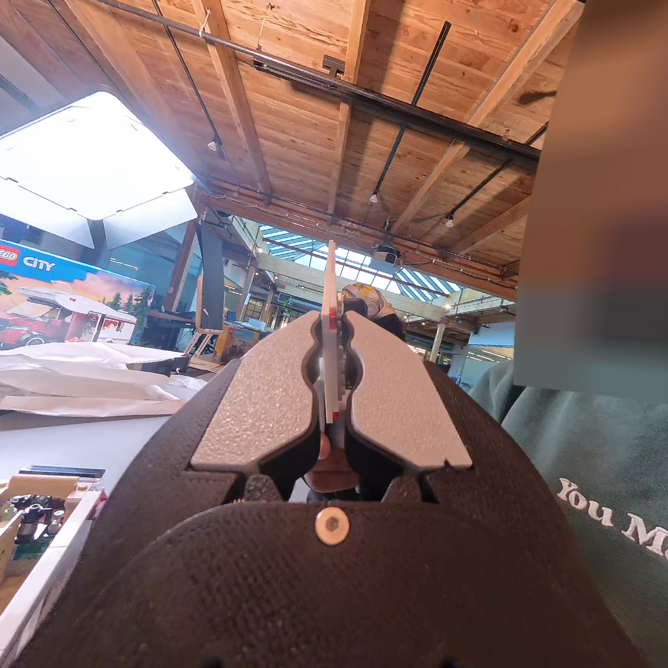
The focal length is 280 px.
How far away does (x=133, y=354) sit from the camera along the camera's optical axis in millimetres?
480

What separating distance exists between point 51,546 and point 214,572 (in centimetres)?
17.4

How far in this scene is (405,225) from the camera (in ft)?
15.720

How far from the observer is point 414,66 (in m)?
2.382

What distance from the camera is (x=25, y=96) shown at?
3494mm

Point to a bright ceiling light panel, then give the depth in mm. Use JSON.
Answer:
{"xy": [90, 155], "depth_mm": 501}

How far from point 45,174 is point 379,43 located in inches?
112.96

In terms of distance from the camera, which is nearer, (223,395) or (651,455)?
(223,395)

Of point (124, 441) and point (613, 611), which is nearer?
point (613, 611)

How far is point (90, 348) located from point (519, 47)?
3.172 meters

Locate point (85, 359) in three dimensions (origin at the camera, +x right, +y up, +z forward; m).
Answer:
(-0.373, -0.038, 0.420)

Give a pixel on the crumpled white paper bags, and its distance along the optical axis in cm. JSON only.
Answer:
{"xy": [83, 376], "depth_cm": 43.4}

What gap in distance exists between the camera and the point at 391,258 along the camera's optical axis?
16.214 ft

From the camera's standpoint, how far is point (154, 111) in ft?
11.663

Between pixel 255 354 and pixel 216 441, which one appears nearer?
pixel 216 441

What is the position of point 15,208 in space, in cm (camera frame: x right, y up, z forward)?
(-56.9, 22.4, 50.0)

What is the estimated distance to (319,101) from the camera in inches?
116.55

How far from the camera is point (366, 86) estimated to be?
2.672 m

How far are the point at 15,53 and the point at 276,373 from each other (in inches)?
230.06

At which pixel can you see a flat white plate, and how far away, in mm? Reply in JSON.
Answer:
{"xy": [331, 347], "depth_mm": 129}
